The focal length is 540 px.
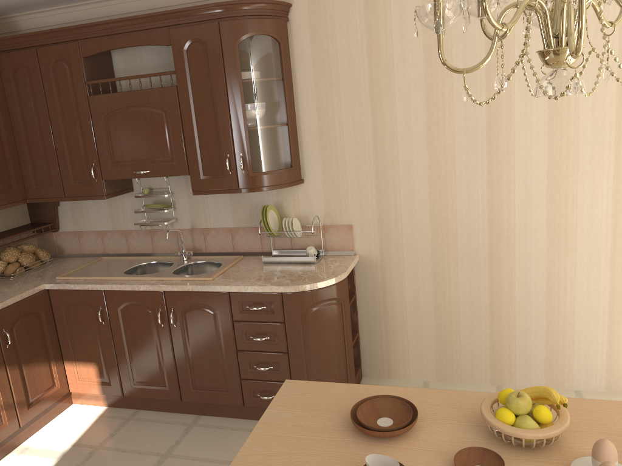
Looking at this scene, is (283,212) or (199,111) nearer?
(199,111)

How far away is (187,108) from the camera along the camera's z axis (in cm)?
305

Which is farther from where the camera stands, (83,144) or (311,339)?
(83,144)

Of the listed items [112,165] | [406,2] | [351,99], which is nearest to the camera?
[406,2]

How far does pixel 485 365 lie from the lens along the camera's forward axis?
3245mm

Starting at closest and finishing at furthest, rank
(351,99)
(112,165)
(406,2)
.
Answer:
(406,2) → (351,99) → (112,165)

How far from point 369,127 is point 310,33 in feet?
2.07

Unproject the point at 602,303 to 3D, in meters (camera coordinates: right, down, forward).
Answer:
(1.61, 0.39, 2.97)

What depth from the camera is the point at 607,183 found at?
2817 millimetres

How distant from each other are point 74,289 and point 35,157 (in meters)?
0.91

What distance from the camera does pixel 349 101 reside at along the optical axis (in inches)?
122

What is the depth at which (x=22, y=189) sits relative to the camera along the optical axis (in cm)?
350

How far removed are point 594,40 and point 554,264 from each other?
117 centimetres

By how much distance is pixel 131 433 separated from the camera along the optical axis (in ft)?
10.2

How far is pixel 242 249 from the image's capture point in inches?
138

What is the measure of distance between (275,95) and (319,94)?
0.27 m

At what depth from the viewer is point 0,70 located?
335cm

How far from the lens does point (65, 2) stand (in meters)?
3.32

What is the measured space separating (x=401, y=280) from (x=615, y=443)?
6.06ft

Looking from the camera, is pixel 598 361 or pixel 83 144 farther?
pixel 83 144

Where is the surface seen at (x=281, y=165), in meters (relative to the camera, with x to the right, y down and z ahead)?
(-0.17, -0.39, 3.11)

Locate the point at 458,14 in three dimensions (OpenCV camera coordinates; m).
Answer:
(0.30, -0.45, 1.10)

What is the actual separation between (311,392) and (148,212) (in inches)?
82.5
